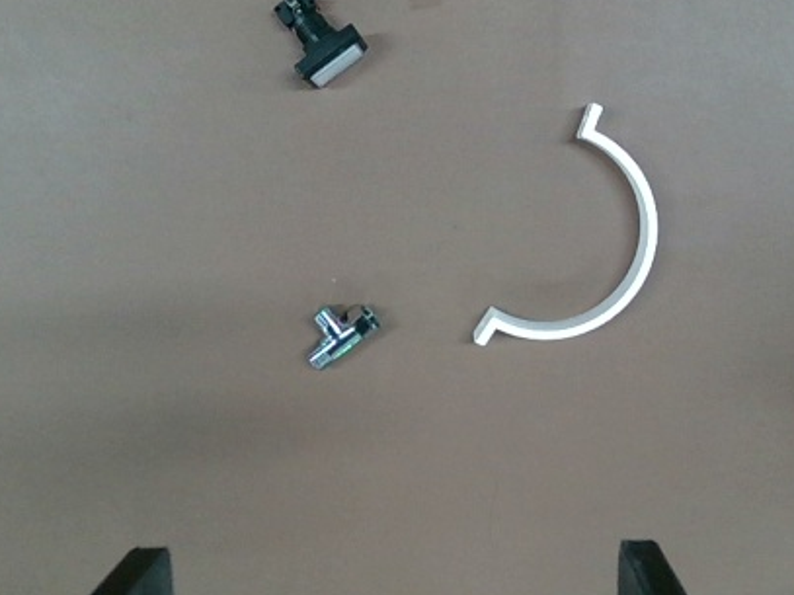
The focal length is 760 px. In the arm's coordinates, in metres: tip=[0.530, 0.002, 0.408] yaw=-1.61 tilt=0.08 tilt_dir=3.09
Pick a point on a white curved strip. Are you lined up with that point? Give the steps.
White curved strip: at (494, 320)
Where the gripper would land: (434, 264)
Error right in the image ~ 0.044 m
Error up in the image ~ -0.041 m
Image right, in the arm's axes = (cos(yaw), sin(yaw)) = (cos(-1.61), sin(-1.61)) = (-0.039, -0.999)
Image up, in the arm's axes = (-sin(yaw), cos(yaw)) = (0.999, -0.039)
Move = error right * image right + error up * image up = 0.044 * (-0.039, -0.999) + (-0.041) * (0.999, -0.039) = (-0.043, -0.042) m
Goal = tip + move = (0.530, 0.002) + (-0.043, -0.042) = (0.487, -0.040) m
Length of the move = sqrt((-0.043)**2 + (-0.042)**2) = 0.060 m
Lined up (within 0.02 m)? 0.060 >= 0.02, so no
